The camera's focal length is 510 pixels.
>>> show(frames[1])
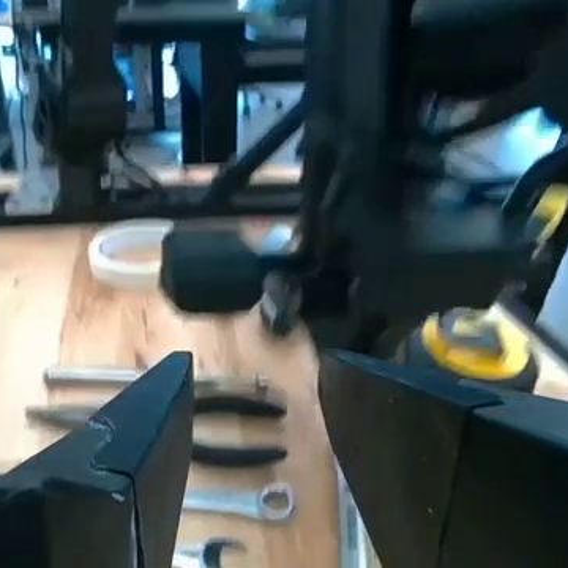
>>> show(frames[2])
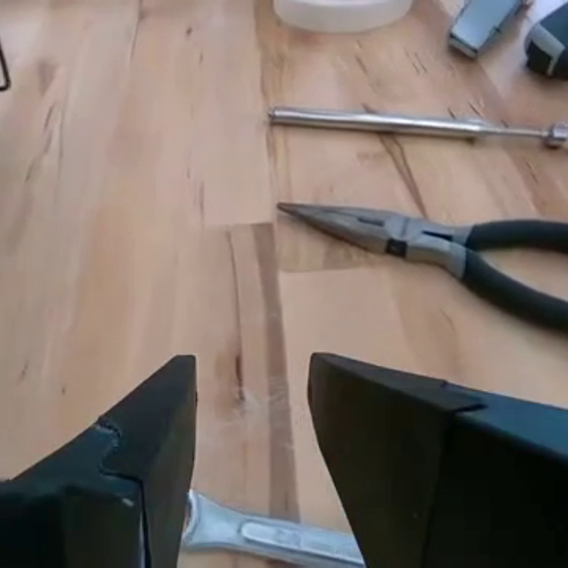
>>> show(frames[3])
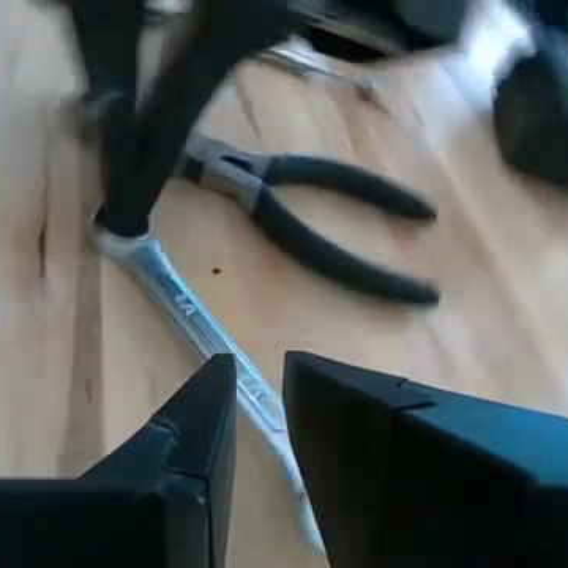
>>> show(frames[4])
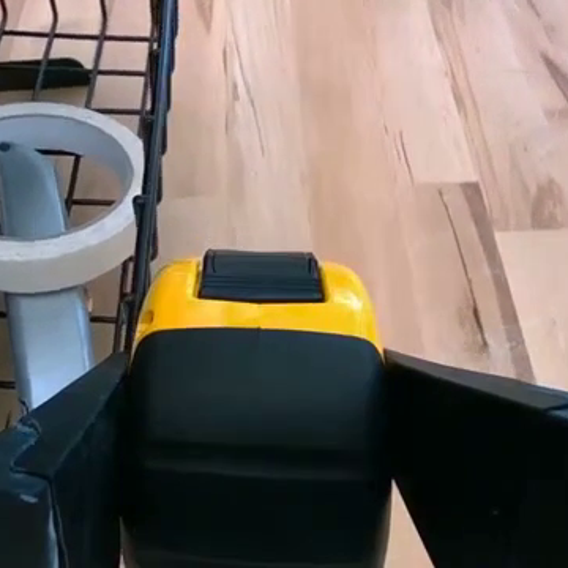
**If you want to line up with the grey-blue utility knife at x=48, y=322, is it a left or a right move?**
Left.

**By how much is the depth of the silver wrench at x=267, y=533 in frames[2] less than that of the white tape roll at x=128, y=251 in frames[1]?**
0.339m.

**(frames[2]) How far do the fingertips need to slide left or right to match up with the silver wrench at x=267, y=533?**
Right: 0.005m.

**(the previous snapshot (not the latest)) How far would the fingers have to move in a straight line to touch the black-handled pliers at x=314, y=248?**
0.085m.

